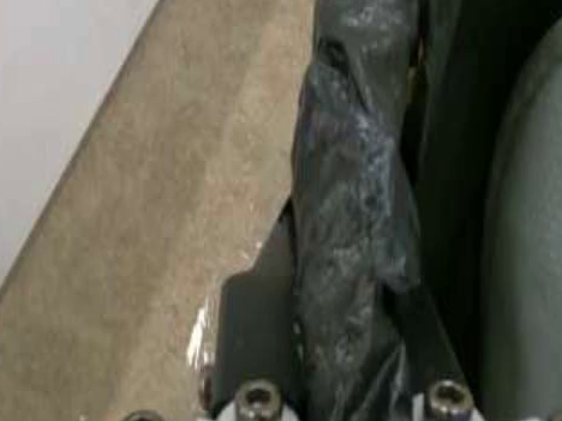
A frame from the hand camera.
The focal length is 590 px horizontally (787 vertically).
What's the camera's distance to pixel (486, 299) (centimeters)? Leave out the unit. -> 19.4
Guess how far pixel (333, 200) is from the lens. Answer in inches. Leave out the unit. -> 4.4
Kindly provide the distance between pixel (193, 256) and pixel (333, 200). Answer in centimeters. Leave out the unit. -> 51.1
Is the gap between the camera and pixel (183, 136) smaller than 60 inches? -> Yes
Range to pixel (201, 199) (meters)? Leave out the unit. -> 0.656
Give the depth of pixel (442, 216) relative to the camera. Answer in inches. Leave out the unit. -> 7.3
